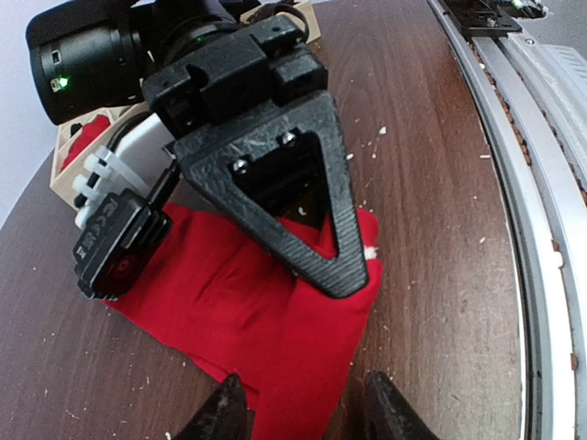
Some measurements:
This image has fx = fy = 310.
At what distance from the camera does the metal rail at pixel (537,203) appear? 12.9 cm
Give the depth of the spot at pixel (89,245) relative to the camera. 11.5 cm
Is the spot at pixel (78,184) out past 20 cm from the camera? No
